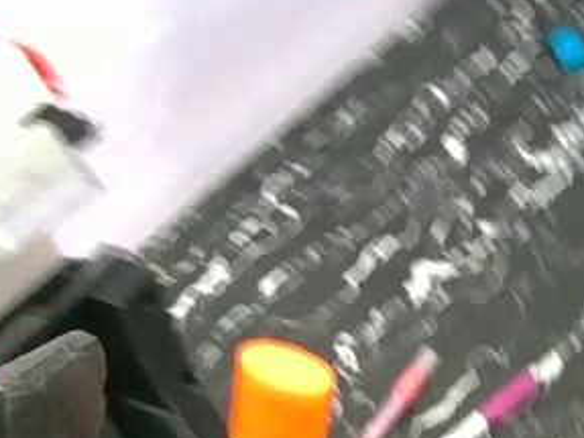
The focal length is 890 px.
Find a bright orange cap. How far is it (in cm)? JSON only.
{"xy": [283, 379], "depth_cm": 22.5}
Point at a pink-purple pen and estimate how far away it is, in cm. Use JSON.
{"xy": [511, 400], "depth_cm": 55.6}
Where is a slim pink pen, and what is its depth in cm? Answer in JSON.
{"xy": [410, 386], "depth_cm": 58.8}
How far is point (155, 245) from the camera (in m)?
0.780
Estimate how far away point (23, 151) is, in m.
0.215
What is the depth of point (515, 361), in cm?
58.0
